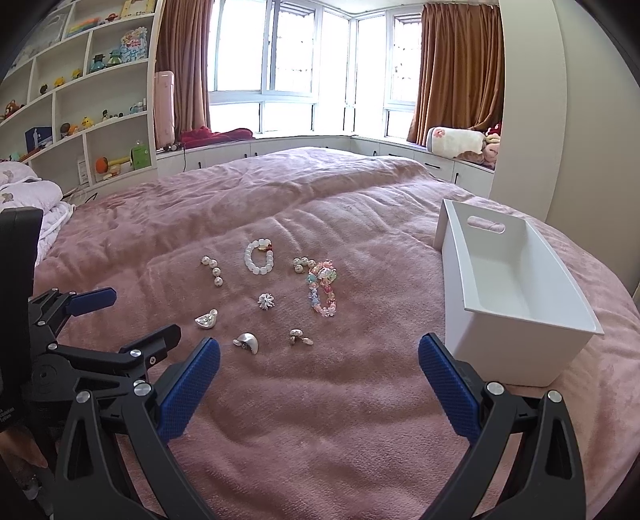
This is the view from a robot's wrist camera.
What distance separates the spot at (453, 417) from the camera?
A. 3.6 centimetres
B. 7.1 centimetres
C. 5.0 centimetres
B. 7.1 centimetres
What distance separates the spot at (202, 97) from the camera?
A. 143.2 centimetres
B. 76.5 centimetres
A. 143.2 centimetres
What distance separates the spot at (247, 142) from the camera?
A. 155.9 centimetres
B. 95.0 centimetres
A. 155.9 centimetres
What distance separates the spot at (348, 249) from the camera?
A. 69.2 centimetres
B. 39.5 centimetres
B. 39.5 centimetres
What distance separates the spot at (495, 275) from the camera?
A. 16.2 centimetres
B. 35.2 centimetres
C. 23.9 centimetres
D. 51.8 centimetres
B. 35.2 centimetres
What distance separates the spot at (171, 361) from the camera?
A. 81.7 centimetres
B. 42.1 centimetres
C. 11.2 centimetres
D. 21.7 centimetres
D. 21.7 centimetres
